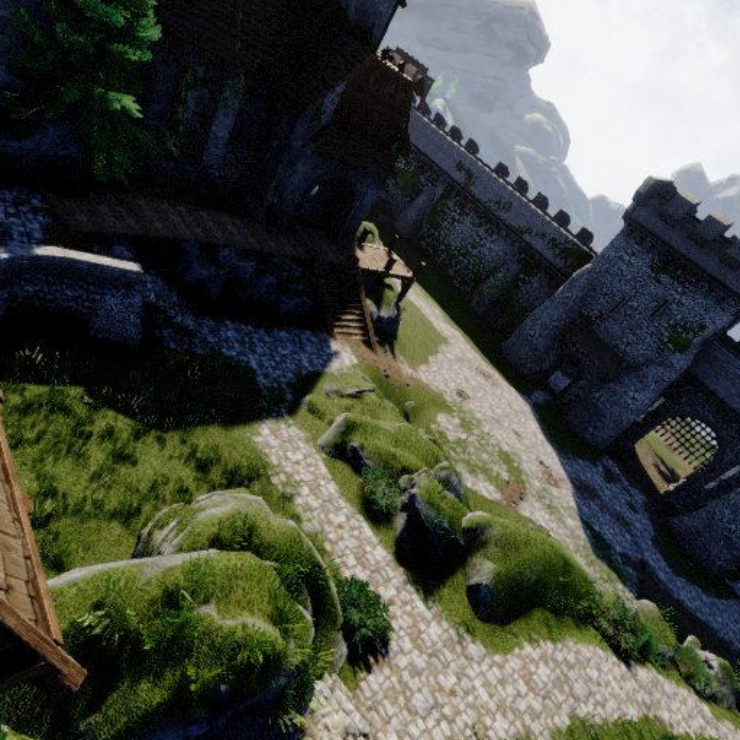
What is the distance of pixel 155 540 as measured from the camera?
986 centimetres

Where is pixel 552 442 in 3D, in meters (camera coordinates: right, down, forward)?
(13.41, 5.42, 34.19)

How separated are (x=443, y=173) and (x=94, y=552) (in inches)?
1939

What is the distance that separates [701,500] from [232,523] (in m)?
40.1

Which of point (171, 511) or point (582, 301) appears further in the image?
point (582, 301)

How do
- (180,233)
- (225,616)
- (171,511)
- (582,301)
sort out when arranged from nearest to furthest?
(225,616)
(171,511)
(180,233)
(582,301)

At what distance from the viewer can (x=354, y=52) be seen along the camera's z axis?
22.1 m

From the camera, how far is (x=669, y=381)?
35.6 m

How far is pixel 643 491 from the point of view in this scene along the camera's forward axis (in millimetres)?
37142

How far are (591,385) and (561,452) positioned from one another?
8.10m

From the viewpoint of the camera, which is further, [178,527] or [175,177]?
[175,177]

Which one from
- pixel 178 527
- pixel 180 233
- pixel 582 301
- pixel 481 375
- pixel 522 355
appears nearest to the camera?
pixel 178 527

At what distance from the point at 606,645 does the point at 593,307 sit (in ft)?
91.7

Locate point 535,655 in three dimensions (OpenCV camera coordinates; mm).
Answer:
(5267, 9147, 14413)

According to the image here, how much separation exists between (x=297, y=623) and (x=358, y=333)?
19383 millimetres

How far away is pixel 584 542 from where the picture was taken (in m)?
26.2

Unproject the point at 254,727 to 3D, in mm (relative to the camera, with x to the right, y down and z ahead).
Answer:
(-1911, 5892, 7244)

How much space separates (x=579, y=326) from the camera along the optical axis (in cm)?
3875

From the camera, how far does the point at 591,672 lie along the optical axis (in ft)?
49.4

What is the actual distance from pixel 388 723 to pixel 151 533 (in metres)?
7.15

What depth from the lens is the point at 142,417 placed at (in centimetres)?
1445

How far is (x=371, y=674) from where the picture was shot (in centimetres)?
1128

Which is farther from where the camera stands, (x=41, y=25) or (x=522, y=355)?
(x=522, y=355)
